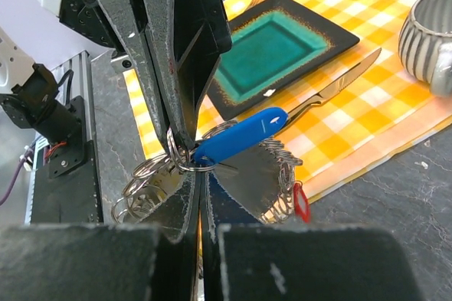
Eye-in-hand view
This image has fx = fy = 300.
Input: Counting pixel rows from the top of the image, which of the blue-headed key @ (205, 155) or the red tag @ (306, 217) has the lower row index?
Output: The blue-headed key.
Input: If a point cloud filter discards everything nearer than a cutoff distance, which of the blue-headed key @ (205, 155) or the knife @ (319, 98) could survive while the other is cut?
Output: The knife.
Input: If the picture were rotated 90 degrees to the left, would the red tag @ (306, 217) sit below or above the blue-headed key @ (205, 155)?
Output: Above.
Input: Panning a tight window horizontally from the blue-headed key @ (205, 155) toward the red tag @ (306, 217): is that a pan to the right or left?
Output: Right.
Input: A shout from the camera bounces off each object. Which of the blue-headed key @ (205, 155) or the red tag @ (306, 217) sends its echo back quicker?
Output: The blue-headed key.
